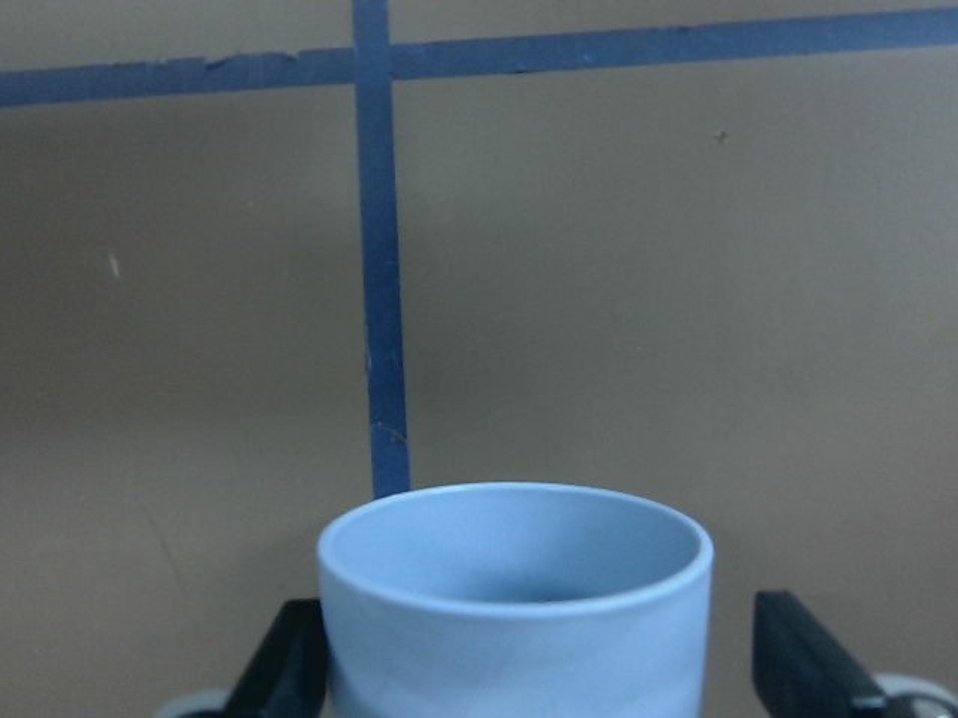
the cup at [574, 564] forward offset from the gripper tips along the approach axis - 0.4 inches
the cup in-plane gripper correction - 0.4 inches to the right / 0.3 inches up
